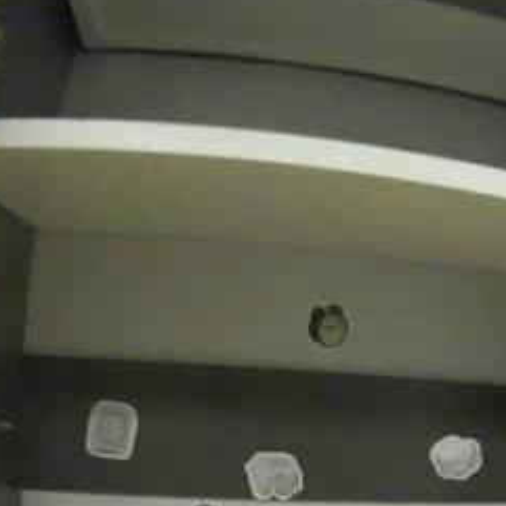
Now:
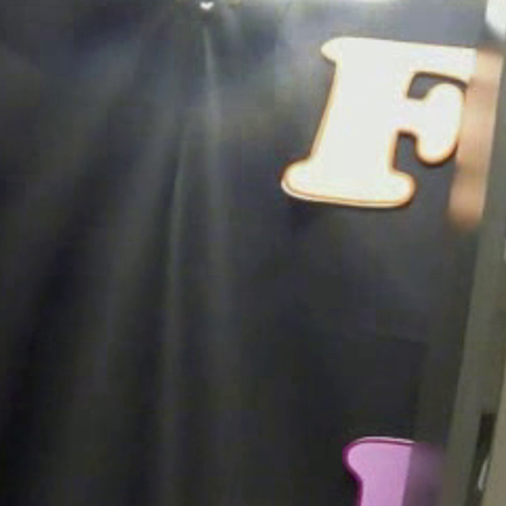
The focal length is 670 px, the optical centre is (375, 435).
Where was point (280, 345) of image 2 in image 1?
out of view
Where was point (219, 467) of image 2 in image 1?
out of view
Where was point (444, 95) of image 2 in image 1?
hidden
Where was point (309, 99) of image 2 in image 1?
out of view
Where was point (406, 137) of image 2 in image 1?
hidden
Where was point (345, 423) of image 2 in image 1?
out of view
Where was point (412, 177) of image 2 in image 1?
hidden
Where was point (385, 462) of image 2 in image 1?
hidden
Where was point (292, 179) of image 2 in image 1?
out of view
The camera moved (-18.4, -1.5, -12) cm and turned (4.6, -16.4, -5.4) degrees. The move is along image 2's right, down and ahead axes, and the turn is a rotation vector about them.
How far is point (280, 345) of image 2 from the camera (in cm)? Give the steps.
Match in image 1: out of view, so can't triangulate
Depth by eye ≈ 83.0 cm
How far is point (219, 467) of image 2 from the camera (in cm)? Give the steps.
Match in image 1: out of view, so can't triangulate
Depth by eye ≈ 81.8 cm
